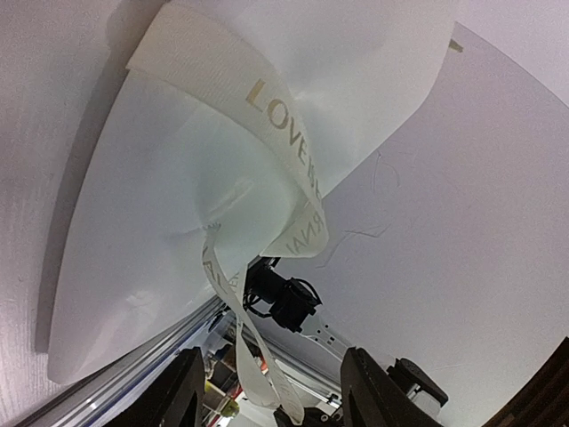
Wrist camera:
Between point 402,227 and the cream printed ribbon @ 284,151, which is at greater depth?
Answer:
point 402,227
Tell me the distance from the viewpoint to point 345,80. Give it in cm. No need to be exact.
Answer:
Approximately 12 cm.
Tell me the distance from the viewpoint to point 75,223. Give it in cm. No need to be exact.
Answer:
About 9 cm from the camera.
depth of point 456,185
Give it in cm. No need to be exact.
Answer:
Approximately 67 cm.
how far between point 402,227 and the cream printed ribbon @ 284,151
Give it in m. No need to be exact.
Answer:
Around 0.70 m.
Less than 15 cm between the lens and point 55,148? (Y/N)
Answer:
Y
